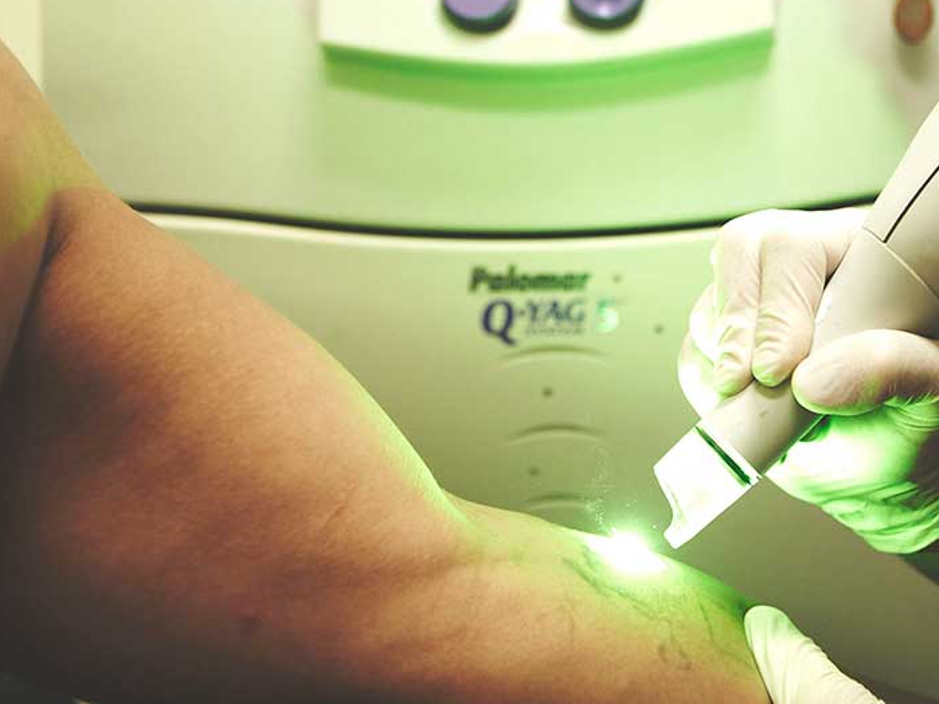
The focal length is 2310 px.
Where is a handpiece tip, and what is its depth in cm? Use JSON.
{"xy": [697, 484], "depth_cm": 75.0}
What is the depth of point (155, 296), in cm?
76.5
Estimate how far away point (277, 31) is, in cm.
90.7
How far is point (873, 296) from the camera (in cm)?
75.4
